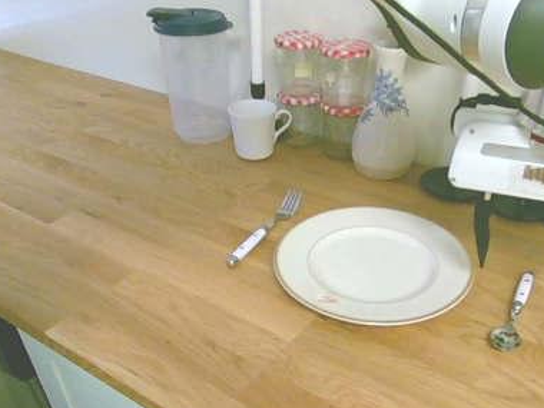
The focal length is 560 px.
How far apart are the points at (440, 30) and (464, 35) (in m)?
0.029
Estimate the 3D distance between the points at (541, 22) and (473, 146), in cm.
17.8
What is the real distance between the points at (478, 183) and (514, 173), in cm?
3.7
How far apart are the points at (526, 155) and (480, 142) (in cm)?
4.6
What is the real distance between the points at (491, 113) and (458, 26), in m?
0.136
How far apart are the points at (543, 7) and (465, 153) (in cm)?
19.2
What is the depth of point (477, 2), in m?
0.416
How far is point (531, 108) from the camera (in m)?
0.510
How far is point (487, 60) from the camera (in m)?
0.428
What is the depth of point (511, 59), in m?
0.409
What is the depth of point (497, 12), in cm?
40.2
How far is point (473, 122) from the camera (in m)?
0.550
